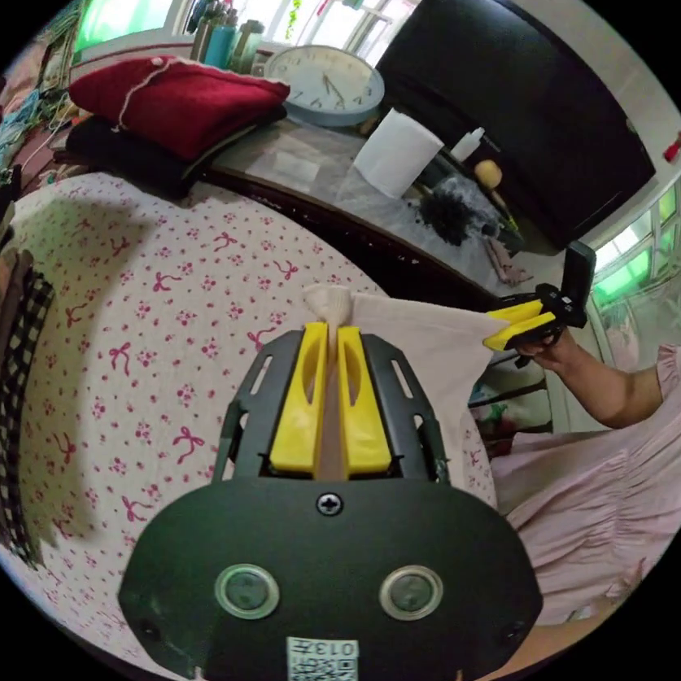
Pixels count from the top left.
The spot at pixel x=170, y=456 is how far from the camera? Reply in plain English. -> The distance from the camera to the spot at pixel x=170, y=456 is 6.4 inches.
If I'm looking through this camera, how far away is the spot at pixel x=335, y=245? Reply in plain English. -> Measured from the camera, the spot at pixel x=335, y=245 is 15.0 inches away.
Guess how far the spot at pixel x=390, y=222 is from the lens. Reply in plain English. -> The spot at pixel x=390, y=222 appears at a camera distance of 15.0 inches.
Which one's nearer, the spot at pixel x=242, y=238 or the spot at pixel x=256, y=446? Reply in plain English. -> Depth-wise, of the spot at pixel x=242, y=238 and the spot at pixel x=256, y=446, the nearer is the spot at pixel x=256, y=446.
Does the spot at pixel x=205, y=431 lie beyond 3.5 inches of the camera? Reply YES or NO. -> YES.
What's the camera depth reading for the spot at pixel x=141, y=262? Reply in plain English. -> Seen from the camera, the spot at pixel x=141, y=262 lies at a depth of 7.9 inches.
